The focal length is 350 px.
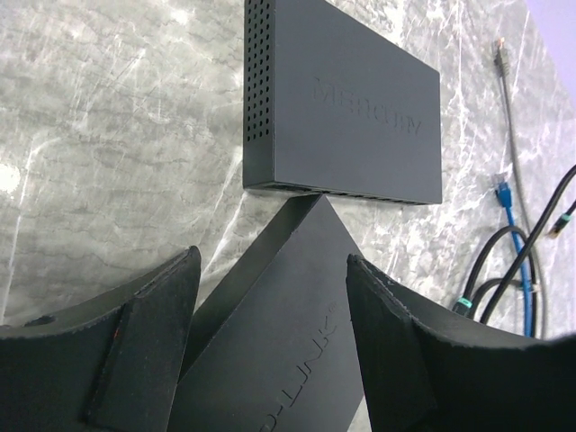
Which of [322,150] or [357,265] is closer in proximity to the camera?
[357,265]

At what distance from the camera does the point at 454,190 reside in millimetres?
328

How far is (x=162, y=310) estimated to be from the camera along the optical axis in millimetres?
106

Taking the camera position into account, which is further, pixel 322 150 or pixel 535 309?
pixel 535 309

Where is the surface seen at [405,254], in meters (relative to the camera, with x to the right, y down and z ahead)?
(0.090, 0.027, 0.268)

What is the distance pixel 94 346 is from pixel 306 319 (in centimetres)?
10.7

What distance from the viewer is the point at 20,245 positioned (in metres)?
0.115

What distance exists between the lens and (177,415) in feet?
0.409

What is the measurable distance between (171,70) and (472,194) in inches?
12.42

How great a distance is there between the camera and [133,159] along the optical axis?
0.461ft

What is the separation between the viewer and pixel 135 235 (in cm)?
14.0

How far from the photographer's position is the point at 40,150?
4.73 inches

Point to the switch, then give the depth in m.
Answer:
[288,332], 0.156 m

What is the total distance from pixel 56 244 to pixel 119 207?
2.5 cm

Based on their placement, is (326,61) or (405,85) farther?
(405,85)

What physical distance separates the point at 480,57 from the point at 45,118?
0.425 m

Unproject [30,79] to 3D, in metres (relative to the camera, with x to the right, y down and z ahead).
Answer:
(-0.088, -0.047, 0.119)

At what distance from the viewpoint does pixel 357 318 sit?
126mm
